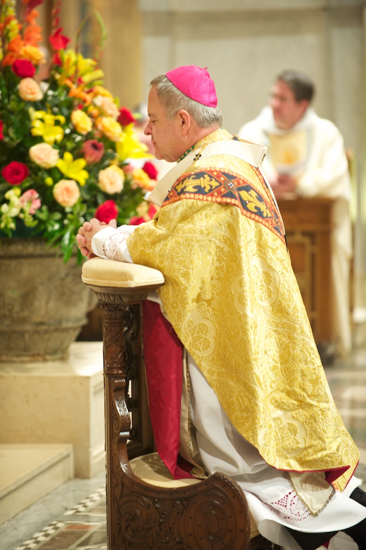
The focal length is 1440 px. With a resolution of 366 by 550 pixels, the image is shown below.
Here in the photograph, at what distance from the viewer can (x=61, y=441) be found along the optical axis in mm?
6535

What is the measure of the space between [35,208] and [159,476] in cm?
209

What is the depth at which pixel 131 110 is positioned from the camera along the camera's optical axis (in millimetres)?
15297

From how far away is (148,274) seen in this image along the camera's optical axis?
4043 millimetres

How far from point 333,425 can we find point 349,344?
8.32 meters

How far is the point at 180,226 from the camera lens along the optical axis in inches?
163

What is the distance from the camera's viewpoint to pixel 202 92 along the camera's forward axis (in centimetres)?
441

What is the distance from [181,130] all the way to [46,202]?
1968mm

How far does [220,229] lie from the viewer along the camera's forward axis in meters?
4.20

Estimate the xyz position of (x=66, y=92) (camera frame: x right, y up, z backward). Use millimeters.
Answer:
(-529, 832, -6562)

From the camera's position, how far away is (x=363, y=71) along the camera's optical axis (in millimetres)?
16484

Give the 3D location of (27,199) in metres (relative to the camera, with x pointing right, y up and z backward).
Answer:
(-0.66, 0.32, -6.10)

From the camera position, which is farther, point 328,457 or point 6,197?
point 6,197

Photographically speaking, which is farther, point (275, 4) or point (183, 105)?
point (275, 4)

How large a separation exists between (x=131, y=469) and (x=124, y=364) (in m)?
0.38

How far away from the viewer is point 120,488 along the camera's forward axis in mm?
4207

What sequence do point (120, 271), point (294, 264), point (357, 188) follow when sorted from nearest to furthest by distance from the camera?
point (120, 271) < point (294, 264) < point (357, 188)

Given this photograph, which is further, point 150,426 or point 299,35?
point 299,35

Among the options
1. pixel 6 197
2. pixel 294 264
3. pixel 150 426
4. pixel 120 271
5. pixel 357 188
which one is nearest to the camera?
pixel 120 271

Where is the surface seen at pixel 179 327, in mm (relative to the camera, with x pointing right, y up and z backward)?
(-9, -153, -4191)

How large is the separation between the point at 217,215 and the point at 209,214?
0.03m

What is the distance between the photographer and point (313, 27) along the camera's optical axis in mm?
16875

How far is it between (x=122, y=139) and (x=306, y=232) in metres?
5.56
